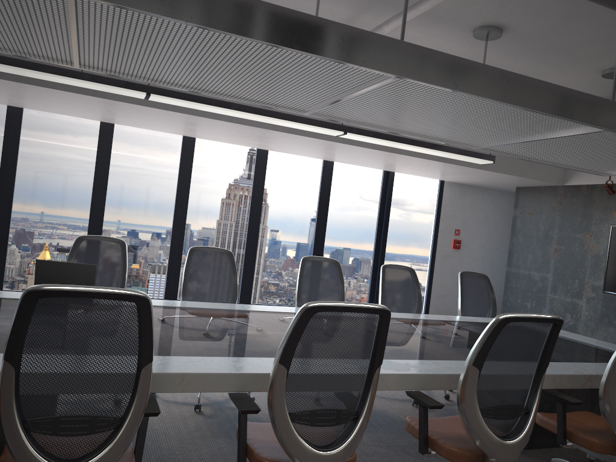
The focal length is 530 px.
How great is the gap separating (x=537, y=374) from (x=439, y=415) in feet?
6.56

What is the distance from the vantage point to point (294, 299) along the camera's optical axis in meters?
8.72

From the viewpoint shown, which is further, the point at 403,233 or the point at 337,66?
the point at 403,233

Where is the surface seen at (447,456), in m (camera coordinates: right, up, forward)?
(0.67, -1.08, 2.56)

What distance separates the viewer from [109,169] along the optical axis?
7.54 m

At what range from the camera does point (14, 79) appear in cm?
535

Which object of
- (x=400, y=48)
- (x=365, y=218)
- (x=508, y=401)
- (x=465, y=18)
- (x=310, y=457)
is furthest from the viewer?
(x=365, y=218)

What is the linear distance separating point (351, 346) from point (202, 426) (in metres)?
1.87

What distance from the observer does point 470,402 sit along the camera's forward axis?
2470mm

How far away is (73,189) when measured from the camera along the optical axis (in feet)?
24.3

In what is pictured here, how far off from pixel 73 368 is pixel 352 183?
745 centimetres

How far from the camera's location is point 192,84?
366 centimetres

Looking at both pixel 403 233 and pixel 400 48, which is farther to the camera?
pixel 403 233

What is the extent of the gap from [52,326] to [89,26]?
1665mm

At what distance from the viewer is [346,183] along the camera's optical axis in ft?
29.5

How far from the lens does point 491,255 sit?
10099 millimetres

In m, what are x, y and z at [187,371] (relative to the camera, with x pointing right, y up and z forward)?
(-0.52, -0.61, 2.31)

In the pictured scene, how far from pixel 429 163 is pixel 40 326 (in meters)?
6.56

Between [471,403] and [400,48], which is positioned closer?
[471,403]

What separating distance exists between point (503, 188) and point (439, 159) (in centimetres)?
285

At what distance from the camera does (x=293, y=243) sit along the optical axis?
867 centimetres

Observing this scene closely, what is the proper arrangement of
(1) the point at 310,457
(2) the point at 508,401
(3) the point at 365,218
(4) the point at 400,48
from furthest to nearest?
(3) the point at 365,218 > (4) the point at 400,48 > (2) the point at 508,401 > (1) the point at 310,457

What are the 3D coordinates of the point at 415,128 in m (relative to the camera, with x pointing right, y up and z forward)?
(0.86, 0.82, 4.24)
